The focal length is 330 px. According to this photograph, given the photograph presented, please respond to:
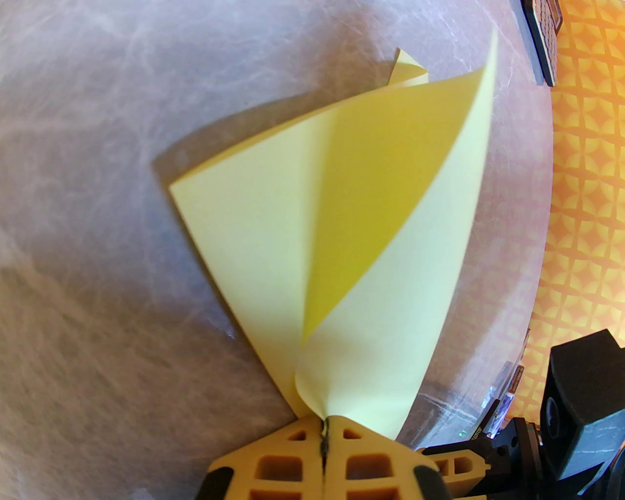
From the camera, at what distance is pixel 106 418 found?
0.154 feet

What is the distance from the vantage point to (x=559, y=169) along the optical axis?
0.432 meters

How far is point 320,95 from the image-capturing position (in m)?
0.066

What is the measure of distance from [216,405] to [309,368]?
1.03 inches

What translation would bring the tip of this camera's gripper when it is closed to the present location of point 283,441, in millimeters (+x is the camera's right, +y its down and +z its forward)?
(-2, -1, -19)

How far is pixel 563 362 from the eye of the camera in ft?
0.286

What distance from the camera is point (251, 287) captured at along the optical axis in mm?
64

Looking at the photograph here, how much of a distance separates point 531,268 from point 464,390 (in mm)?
218

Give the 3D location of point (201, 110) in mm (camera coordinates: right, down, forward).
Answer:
(-19, -26, 49)

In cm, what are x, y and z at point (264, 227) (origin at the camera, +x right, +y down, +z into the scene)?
(-0.9, -0.7, 6.2)

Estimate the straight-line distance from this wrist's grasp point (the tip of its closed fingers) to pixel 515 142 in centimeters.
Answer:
21.8

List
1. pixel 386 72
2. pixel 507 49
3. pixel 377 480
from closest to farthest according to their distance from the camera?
pixel 377 480, pixel 386 72, pixel 507 49

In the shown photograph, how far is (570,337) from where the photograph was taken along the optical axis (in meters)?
0.493

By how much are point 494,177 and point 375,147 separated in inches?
4.83

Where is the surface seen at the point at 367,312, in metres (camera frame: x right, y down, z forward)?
(0.015, 0.014, 0.089)

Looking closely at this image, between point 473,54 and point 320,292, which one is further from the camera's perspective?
point 473,54

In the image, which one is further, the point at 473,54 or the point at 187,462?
the point at 473,54

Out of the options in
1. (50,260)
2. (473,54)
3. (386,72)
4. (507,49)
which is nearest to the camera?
(50,260)

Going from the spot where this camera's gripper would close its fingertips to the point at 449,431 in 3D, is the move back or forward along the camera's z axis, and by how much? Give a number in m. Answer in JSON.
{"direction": "forward", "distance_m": 0.156}

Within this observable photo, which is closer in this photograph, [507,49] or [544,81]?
[507,49]

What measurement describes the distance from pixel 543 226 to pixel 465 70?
0.361 m

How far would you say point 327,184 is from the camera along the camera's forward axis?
0.228 ft

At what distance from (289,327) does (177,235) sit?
3.3 cm

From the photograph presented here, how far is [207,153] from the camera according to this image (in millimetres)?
52

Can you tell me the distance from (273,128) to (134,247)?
1.35 inches

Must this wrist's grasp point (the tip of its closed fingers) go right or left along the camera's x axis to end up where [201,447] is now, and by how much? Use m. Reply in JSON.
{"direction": "left", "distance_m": 0.021}

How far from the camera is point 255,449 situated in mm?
69
